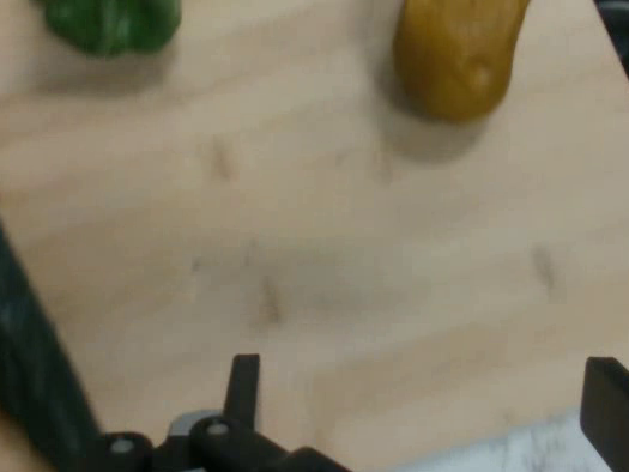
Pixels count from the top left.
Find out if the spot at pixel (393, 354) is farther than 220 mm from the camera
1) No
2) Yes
2)
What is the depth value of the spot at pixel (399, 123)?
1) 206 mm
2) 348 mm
2)
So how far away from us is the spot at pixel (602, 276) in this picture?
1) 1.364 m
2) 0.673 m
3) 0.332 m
3)
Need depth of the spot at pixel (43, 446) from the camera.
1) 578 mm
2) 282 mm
2)
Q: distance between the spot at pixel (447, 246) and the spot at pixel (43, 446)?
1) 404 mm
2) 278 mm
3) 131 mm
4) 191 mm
4)
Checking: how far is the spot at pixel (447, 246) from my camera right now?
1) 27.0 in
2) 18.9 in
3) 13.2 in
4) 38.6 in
3)
